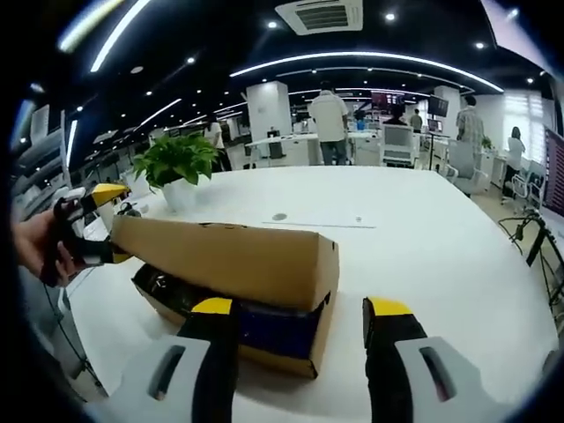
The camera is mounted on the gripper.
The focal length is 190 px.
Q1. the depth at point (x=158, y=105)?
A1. Somewhere near 3.567 metres.

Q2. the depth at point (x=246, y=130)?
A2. Somewhere near 5.643 metres.

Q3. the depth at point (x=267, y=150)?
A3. Somewhere near 4.976 metres.

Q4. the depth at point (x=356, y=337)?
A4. Somewhere near 0.195 metres.

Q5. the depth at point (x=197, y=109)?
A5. Somewhere near 5.069 metres.

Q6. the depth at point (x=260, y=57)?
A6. Somewhere near 2.863 metres.

